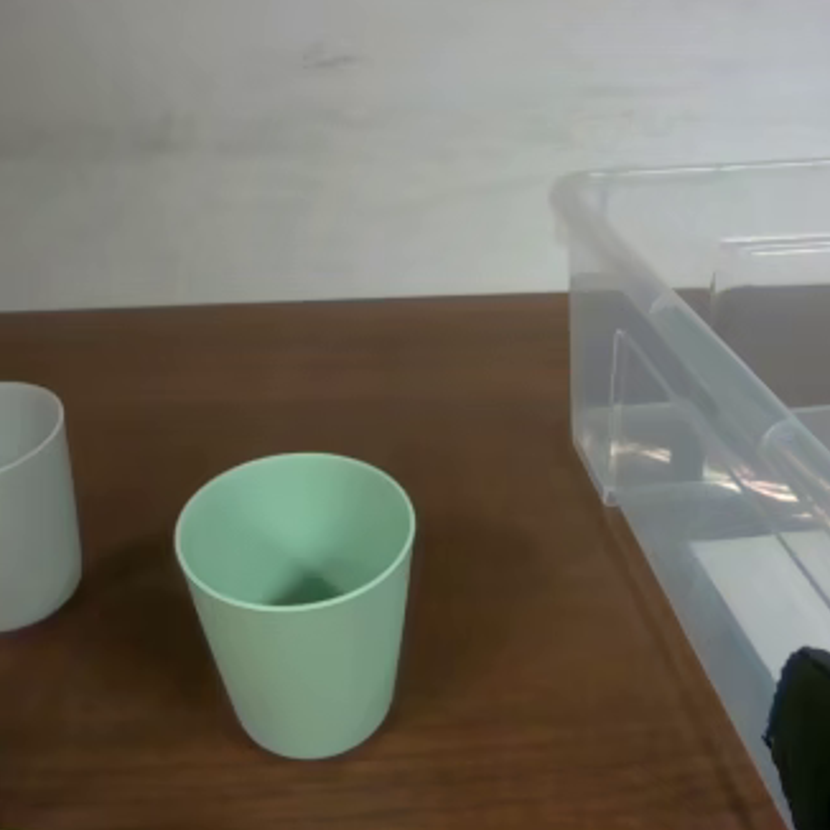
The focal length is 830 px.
In image terms, is the green cup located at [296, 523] left of the end effector? Write 1 for yes and 0 for no. 1
How much approach distance remains between the fingertips and the green cup? I need it in centimeters. Approx. 18.4 cm
